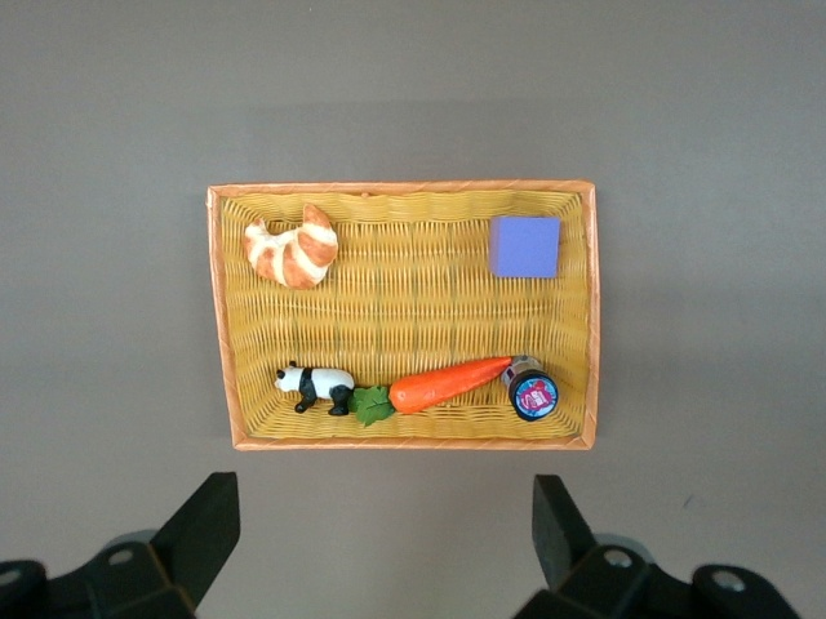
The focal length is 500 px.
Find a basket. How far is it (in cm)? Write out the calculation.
Location: (408, 302)
Endpoints: (217, 319), (599, 313)
Size in the image = sqrt((599 - 217)^2 + (319 - 313)^2) = 382 px
Physical size ≈ 39.8 cm
Distance from the camera = focal length * physical size / size in the image = 500 * 39.8 / 382 = 52.1 cm
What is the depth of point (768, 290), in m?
0.572
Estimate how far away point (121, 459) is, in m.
0.614
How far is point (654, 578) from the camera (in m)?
0.101
